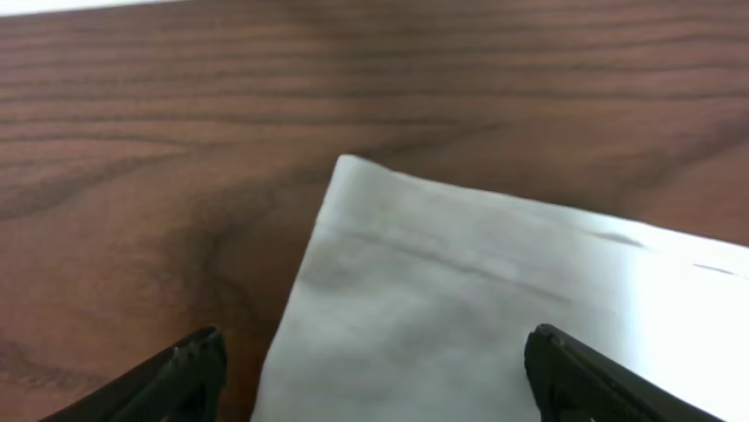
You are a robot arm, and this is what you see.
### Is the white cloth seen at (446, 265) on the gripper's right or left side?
right

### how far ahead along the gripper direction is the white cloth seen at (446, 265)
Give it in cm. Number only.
2.2

